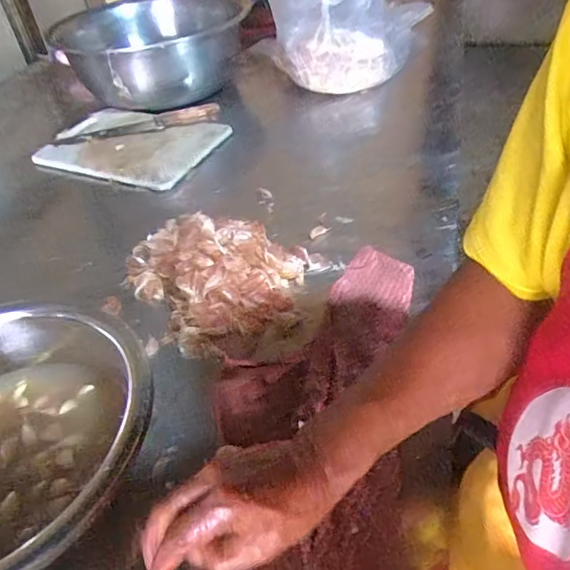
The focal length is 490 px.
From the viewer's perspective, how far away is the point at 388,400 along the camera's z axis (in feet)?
1.197

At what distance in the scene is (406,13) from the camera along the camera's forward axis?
1.278 metres

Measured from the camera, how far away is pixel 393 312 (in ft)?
1.896

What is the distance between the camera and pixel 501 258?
0.357m

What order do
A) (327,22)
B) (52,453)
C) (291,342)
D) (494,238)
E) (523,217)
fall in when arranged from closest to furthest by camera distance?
(523,217), (494,238), (52,453), (291,342), (327,22)

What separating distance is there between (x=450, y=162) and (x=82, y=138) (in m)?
0.710

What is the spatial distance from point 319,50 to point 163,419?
2.672 feet

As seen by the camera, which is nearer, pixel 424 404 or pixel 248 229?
pixel 424 404

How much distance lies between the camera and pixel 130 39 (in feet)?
4.191

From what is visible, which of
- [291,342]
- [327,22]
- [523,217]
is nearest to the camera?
[523,217]

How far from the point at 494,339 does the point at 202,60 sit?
0.877 metres

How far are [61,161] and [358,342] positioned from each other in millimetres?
715

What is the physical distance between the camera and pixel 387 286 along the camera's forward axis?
61.7cm

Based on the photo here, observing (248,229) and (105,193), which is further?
(105,193)

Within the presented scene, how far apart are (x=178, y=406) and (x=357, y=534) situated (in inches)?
8.55

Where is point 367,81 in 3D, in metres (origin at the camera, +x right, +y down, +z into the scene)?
(0.176, -0.434, 1.061)

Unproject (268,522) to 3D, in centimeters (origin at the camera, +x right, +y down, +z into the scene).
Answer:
(-1.1, 15.4, 31.2)

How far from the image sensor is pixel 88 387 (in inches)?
19.82

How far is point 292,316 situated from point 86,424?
256 millimetres

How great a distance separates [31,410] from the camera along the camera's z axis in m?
0.487

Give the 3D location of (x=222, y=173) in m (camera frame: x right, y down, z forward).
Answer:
(-0.115, -0.204, 0.903)

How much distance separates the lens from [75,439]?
465 mm

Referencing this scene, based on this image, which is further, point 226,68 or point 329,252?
point 226,68
